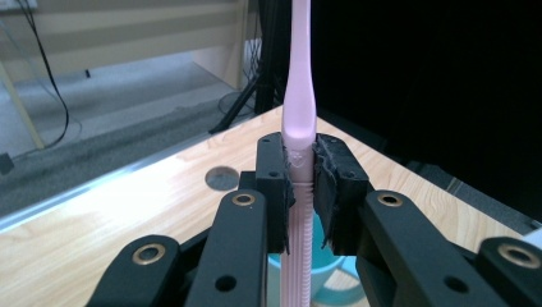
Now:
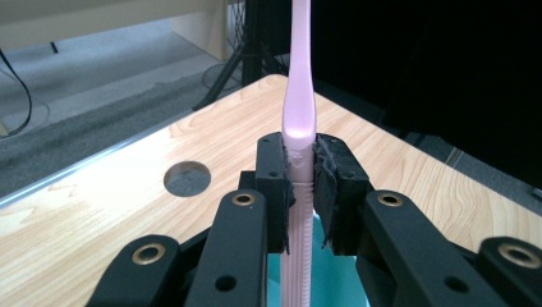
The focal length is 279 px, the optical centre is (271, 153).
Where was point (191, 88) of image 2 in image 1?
[207, 113]
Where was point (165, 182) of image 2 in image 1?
[206, 180]
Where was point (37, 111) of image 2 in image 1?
[71, 128]
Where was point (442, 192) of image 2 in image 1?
[420, 199]
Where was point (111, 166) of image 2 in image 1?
[167, 167]
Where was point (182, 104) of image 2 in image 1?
[199, 127]
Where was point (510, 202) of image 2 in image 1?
[475, 209]
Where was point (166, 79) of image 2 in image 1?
[186, 104]
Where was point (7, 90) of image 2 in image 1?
[45, 108]
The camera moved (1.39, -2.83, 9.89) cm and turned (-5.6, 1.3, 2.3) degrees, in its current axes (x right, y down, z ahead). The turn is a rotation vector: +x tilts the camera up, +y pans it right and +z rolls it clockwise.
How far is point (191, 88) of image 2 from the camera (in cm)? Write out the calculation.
Match in image 1: (207, 113)
Lens distortion: small
Corrected for the turn = (207, 113) rotated by (5.6, -1.3, -2.3) degrees = (197, 87)
Shift in x = 197 - 191 = 6 px, too small to triangulate
Estimated depth: about 159.1 cm
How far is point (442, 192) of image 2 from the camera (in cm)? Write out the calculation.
Match in image 1: (420, 199)
Lens distortion: small
Corrected for the turn = (420, 199) rotated by (5.6, -1.3, -2.3) degrees = (412, 165)
Shift in x = 412 - 442 = -30 px
Pixels from centre = 412 - 271 = 141 px
Depth = (focal length * move right - pixels from centre * move ahead) / shift = (279 * 1.39 - 141 * 9.89) / (-30) = (387.81 - 1394.49) / (-30) = -1006.68 / (-30) = 33.6 cm
